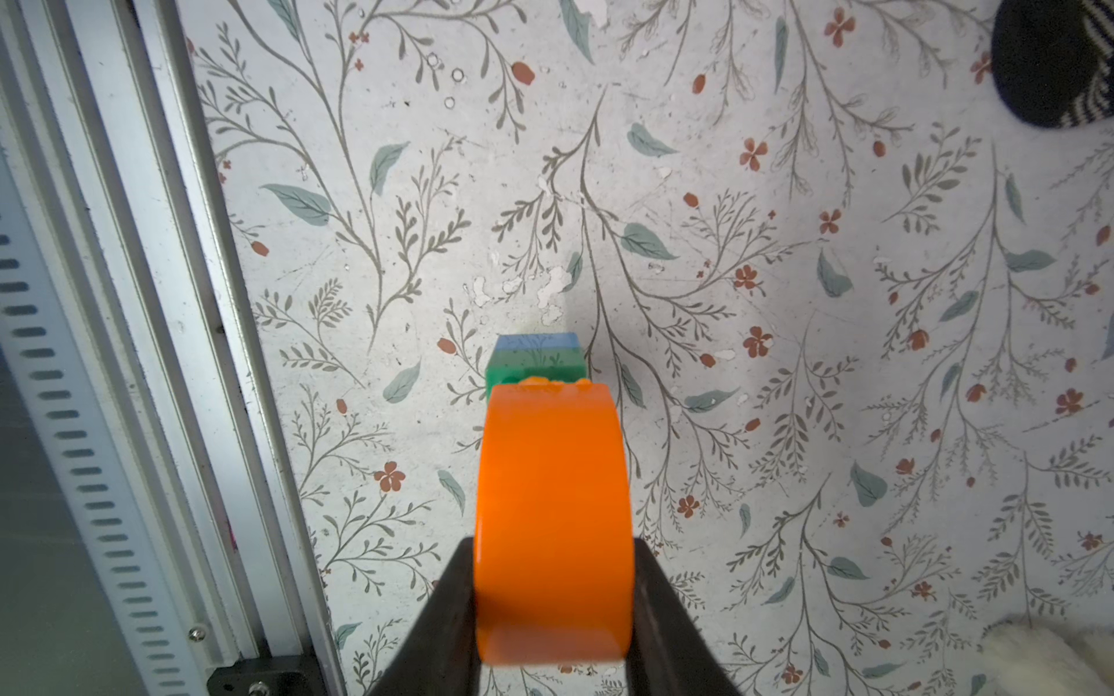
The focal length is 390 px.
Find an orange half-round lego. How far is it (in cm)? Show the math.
Position in the image: (554, 537)
Endpoints: (476, 524), (631, 520)
Apparent span = sqrt((631 - 476)^2 + (524 - 520)^2) = 155 px
Actual span: about 3.1 cm
Distance = focal length * actual span / apparent span = 390 * 3.1 / 155 = 7.8 cm
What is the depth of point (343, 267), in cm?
20.6
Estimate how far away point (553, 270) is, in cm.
21.0
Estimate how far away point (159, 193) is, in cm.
19.5
